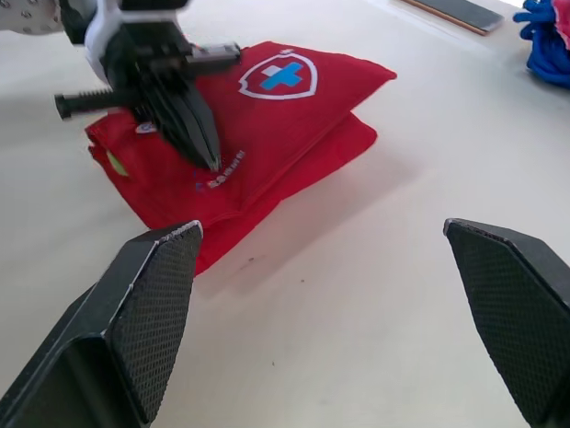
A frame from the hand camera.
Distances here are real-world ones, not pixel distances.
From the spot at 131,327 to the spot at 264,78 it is twenty-four centimetres.
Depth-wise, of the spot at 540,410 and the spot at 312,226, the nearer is the spot at 540,410.
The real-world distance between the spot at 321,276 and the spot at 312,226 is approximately four centimetres.
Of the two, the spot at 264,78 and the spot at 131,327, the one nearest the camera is the spot at 131,327.
